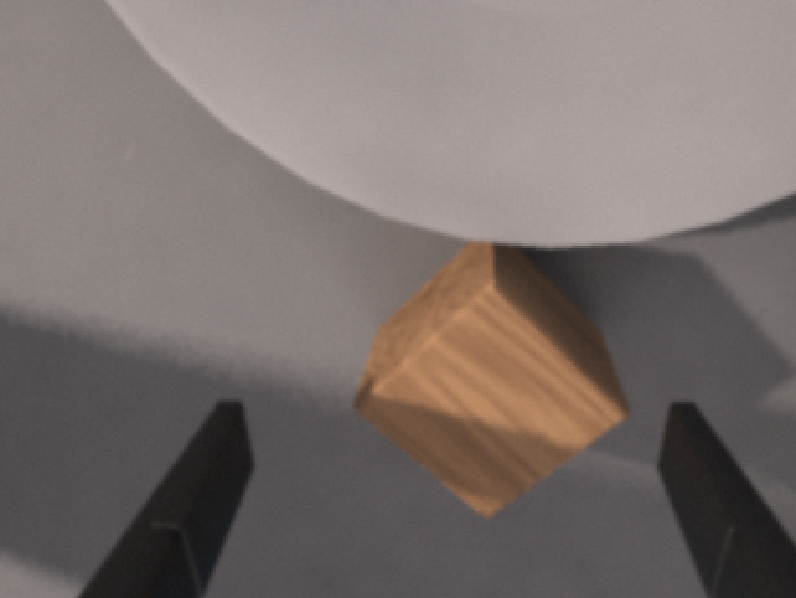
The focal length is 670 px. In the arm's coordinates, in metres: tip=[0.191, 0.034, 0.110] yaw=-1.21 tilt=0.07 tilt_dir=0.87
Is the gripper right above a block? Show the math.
Block: pixel (489, 378)
Spot straight below the gripper: (457, 407)
Offset right in the picture ≈ 0.007 m
Offset up in the picture ≈ 0.008 m
Picture right, in the arm's axes = (cos(yaw), sin(yaw)) = (cos(-1.21), sin(-1.21)) = (0.353, -0.936)
Picture up, in the arm's axes = (-sin(yaw), cos(yaw)) = (0.936, 0.353)
Move = offset right × picture right + offset up × picture up = 0.007 × (0.353, -0.936) + 0.008 × (0.936, 0.353) = (0.010, -0.004) m
New position = tip + move = (0.191, 0.034) + (0.010, -0.004) = (0.201, 0.030) m
Length of the move = √(0.010² + (-0.004)²) = 0.011 m
Lined up (within 0.02 m)? 0.011 < 0.02, so yes
